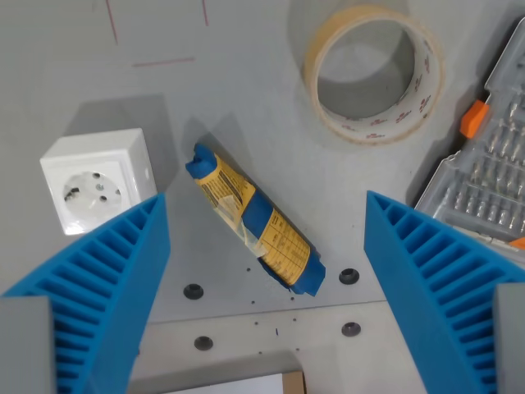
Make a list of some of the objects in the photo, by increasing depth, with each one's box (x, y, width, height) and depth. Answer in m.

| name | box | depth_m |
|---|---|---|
| masking tape roll | [304, 5, 141, 139] | 0.345 |
| white power socket | [40, 129, 117, 106] | 0.359 |
| screwdriver bit set | [416, 19, 109, 244] | 0.387 |
| blue and yellow package | [185, 144, 141, 152] | 0.394 |

